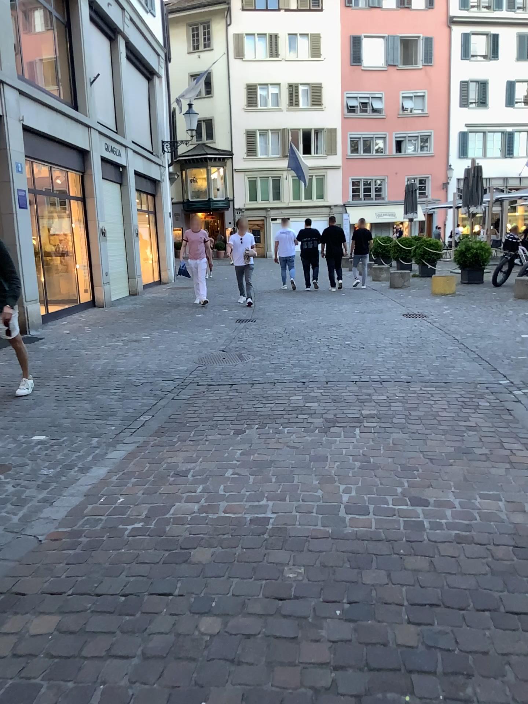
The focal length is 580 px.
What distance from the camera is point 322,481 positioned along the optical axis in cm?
310

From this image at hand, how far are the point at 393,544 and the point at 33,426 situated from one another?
299 cm

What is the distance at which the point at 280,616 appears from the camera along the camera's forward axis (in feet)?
6.51

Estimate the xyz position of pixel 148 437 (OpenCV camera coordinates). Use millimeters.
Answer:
(-787, 640, 4016)

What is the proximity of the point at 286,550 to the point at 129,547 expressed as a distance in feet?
2.24

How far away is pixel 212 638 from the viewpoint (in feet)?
6.22

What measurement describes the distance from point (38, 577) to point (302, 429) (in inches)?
81.2

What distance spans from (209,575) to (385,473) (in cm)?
127

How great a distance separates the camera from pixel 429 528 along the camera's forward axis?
254cm

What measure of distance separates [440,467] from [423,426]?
29.3 inches

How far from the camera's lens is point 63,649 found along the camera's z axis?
1.90 meters

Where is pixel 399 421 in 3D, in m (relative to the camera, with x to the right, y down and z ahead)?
(0.95, 0.54, 4.08)

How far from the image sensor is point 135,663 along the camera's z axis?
180 centimetres

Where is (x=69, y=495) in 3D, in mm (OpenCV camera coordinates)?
(-1045, 812, 3143)

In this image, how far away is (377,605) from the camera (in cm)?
202

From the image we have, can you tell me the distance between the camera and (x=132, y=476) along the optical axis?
335 centimetres

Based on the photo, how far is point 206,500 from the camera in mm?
2943
